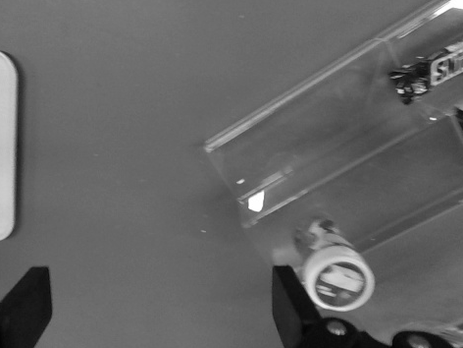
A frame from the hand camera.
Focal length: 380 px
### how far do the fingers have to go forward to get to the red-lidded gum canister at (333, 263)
Ignoring sideways offset, the red-lidded gum canister at (333, 263) is ahead of the fingertips along the approach axis by 15.5cm.

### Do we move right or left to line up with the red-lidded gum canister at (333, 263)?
The red-lidded gum canister at (333, 263) is positioned to the gripper's right.

